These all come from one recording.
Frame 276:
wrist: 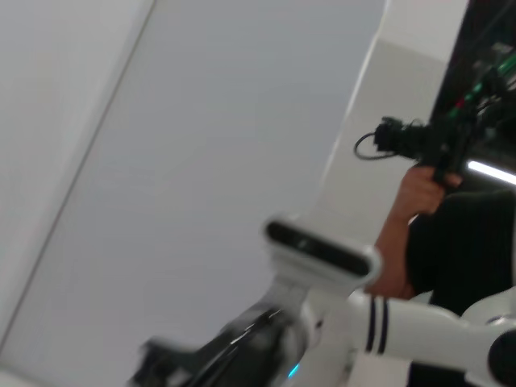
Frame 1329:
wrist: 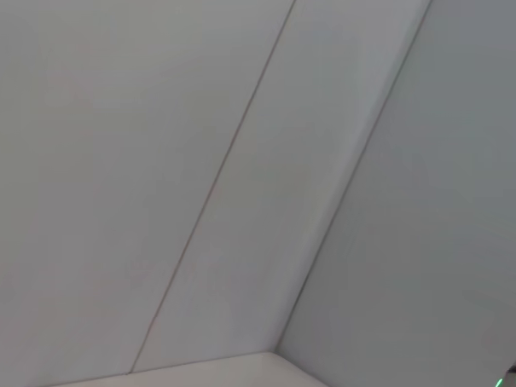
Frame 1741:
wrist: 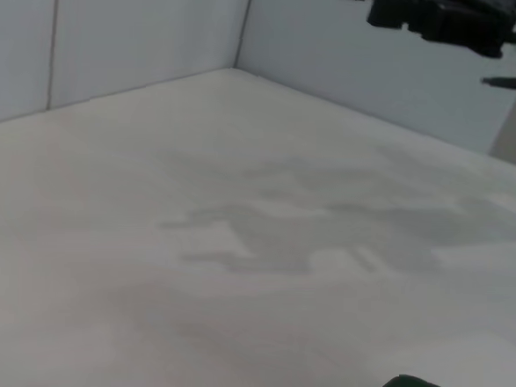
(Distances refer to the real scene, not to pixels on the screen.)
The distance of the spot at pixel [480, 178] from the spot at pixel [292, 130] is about 26 centimeters.
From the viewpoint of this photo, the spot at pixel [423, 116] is 77 centimeters away.
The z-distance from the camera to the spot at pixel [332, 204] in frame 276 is 167 centimeters.
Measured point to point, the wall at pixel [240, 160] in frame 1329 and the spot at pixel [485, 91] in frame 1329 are 46 centimeters apart.
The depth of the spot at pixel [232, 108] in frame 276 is 83 centimeters.
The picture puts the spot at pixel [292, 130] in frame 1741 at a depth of 68 centimeters.
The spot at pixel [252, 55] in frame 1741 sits 83 centimeters from the camera.
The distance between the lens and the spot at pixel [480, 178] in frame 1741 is 71 centimeters.
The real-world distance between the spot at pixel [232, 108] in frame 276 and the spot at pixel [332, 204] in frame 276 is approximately 90 centimeters.
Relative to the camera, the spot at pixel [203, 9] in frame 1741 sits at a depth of 71 centimeters.
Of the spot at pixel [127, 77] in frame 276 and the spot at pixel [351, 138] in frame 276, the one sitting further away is the spot at pixel [351, 138] in frame 276.
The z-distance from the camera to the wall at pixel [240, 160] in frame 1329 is 62 centimeters.
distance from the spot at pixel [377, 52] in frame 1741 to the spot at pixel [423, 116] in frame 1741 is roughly 11 centimeters
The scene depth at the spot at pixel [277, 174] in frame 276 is 82 centimeters.
